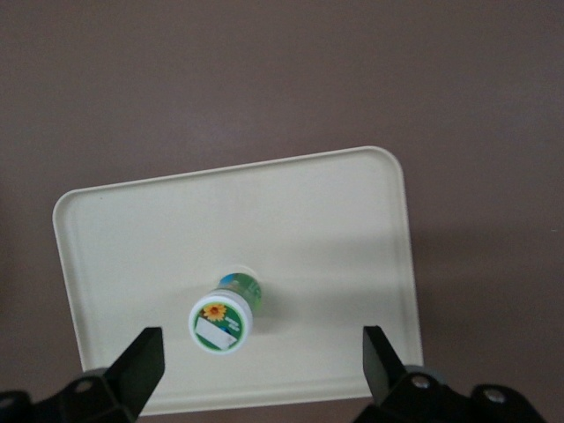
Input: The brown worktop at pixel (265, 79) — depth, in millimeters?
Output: I'd say 358 millimeters.
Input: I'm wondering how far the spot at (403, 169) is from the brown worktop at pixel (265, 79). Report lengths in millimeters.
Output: I get 173 millimeters.
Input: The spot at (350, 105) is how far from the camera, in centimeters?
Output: About 35.4 centimeters.
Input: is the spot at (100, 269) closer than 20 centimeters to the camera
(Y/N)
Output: N.
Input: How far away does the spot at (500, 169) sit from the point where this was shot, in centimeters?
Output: Around 34.9 centimeters.
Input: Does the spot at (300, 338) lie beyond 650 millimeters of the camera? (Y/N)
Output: N.
